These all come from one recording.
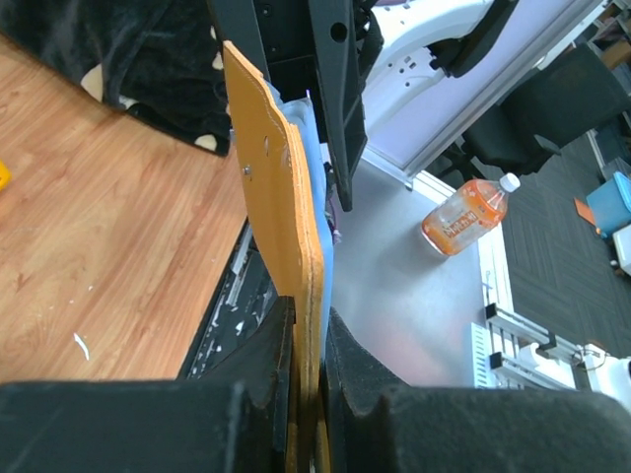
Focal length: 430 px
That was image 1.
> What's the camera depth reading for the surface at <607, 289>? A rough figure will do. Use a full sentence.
The surface at <607, 289> has a depth from the camera of 302 centimeters.
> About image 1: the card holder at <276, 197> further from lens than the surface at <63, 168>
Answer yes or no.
No.
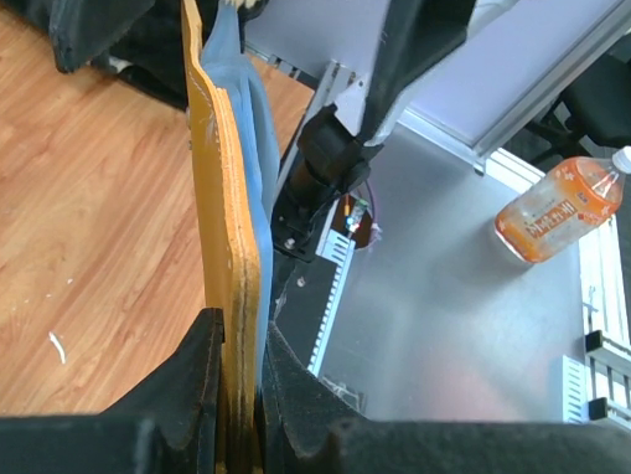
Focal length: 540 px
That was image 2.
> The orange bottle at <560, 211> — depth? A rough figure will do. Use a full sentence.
The orange bottle at <560, 211> sits 77 centimeters from the camera.
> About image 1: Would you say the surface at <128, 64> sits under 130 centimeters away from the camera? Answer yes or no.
Yes.
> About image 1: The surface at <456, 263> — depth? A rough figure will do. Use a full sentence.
Looking through the camera, the surface at <456, 263> is about 88 centimeters away.
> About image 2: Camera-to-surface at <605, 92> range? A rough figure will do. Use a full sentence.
The camera's distance to the surface at <605, 92> comes out to 226 centimeters.
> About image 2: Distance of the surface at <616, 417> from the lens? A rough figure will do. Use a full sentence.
From the look of it, the surface at <616, 417> is 73 centimeters from the camera.
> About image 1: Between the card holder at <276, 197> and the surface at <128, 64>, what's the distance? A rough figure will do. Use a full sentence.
The surface at <128, 64> lies at a distance from the card holder at <276, 197> of about 58 centimeters.
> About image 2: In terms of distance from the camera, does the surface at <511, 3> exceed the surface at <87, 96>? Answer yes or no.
No.
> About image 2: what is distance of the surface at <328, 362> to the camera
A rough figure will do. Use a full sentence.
From the look of it, the surface at <328, 362> is 60 centimeters from the camera.
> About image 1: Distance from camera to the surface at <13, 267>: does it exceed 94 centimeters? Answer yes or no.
No.
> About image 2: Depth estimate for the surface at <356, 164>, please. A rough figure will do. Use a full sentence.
The surface at <356, 164> lies at roughly 61 centimeters from the camera.
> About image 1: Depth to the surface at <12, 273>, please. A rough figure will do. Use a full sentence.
From the lens, the surface at <12, 273> is about 46 centimeters away.
